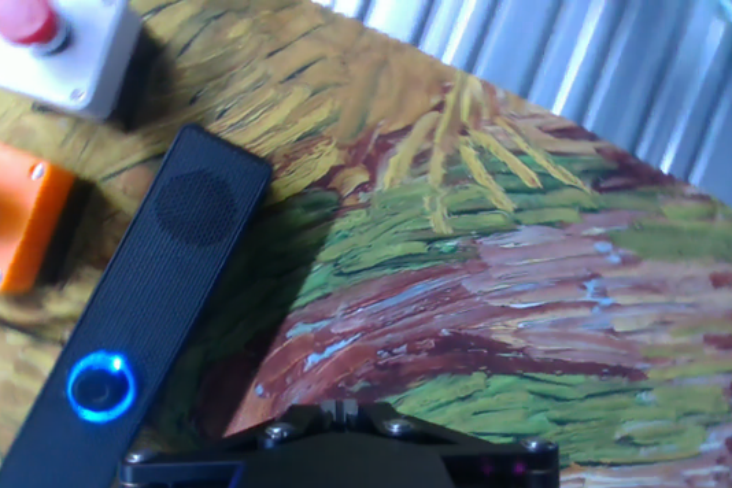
Tell me how far into the scene the blue glow @ column 102, row 361 sits, measured from the camera. [cm] -> About 34.2 centimetres
Tell me how wide the blue glow @ column 102, row 361 is. [cm] -> About 3.6 centimetres
